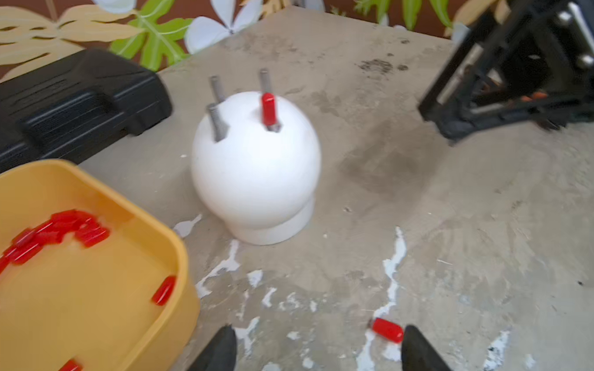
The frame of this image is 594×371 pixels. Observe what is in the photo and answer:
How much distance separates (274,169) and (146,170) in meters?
0.224

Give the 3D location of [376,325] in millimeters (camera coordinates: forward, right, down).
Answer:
(229, 63, 103)

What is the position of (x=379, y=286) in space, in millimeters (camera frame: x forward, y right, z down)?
(252, 72, 82)

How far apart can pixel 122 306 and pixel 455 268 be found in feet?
0.954

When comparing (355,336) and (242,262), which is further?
(242,262)

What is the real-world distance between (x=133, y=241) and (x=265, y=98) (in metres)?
0.192

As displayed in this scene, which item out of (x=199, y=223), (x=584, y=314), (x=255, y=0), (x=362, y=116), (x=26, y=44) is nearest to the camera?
(x=584, y=314)

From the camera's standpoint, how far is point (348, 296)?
25.1cm

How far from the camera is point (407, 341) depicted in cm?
8.7

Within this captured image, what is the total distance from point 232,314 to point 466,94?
23.1 cm

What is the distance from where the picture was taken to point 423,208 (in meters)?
0.298

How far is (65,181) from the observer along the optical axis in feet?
1.024

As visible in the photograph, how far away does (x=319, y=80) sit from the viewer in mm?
484

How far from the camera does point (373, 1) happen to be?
66.6cm

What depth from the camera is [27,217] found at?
1.053ft

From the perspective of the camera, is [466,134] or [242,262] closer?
[466,134]

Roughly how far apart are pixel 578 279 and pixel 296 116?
10.74 inches

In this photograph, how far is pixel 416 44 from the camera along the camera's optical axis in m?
0.531

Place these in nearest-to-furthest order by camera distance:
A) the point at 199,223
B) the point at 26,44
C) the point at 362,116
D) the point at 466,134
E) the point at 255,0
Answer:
the point at 466,134 → the point at 199,223 → the point at 362,116 → the point at 26,44 → the point at 255,0

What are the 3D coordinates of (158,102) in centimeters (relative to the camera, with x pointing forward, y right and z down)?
(42.7, -19.2, -10.9)

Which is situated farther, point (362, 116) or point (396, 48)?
point (396, 48)

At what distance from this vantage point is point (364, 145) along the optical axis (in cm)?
36.9

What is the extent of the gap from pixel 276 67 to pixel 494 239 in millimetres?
421
